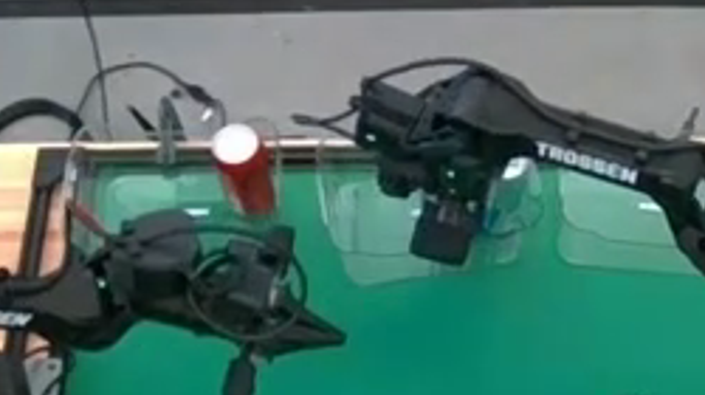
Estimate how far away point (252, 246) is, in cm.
83.5
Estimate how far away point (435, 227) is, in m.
0.95
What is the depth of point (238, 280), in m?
0.81
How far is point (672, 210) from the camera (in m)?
0.77
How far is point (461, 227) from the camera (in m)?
0.95
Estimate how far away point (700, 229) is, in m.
0.76
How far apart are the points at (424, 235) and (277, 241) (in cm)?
15.8
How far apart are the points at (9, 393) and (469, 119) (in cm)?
52.9
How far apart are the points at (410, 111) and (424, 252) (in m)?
0.17
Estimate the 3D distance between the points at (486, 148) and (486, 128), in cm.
2.9
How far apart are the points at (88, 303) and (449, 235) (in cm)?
36.6
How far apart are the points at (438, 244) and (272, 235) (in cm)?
17.6
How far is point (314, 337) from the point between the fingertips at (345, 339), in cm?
3.3
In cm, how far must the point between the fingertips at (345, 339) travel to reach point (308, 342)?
3.7
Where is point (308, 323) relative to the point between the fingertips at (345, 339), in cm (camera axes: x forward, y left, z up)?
-0.7, 3.6, 1.7
